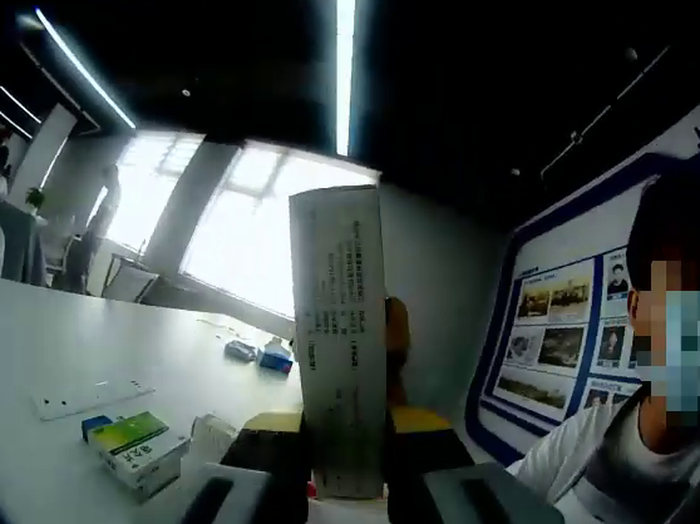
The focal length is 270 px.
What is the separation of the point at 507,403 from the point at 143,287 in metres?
2.657

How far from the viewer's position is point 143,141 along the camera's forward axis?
3.112 metres

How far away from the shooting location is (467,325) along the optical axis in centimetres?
242.7

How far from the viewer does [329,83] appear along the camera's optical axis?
2151 millimetres

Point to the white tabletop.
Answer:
(31, 379)

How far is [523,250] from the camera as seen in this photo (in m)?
2.255

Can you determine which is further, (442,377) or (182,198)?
(182,198)

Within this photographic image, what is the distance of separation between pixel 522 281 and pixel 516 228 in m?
0.708

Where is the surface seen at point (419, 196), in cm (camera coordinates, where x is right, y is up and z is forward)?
(75.1, 72.4, 277.5)

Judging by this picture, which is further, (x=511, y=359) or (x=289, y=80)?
(x=289, y=80)

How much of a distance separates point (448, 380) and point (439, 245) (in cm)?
136.9

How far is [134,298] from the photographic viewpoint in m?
1.120

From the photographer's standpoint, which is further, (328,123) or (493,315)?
(328,123)

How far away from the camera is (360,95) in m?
2.132

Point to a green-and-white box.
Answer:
(136,446)

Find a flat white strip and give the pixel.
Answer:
(88, 399)

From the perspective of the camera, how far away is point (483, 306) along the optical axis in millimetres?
2474

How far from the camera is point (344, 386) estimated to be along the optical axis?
0.092 meters

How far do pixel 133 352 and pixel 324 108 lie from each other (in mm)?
2761

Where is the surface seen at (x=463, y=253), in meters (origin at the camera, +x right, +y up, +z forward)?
(1.182, 0.101, 2.610)
